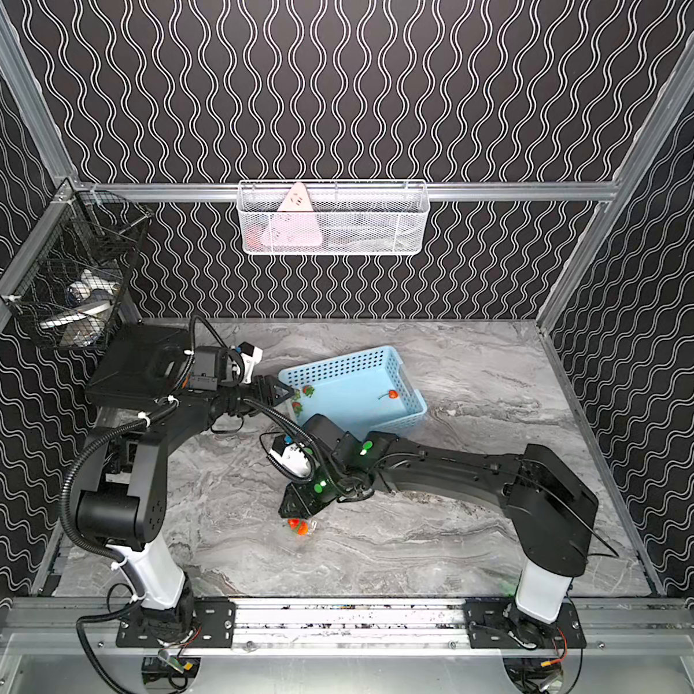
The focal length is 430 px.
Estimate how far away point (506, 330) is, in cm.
121.2
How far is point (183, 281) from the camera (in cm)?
117.3
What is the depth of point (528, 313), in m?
1.249
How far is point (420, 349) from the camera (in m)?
1.171
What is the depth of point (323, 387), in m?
1.068
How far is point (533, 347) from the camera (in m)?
1.168
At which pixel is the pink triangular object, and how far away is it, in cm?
(294, 223), 87.4 cm
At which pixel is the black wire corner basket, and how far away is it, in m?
(80, 259), 1.025 m
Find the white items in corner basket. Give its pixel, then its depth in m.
(91, 296), 0.882 m
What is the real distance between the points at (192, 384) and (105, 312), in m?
0.219
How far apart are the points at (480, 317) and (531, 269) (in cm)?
19.0
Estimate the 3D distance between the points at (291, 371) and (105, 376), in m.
0.444
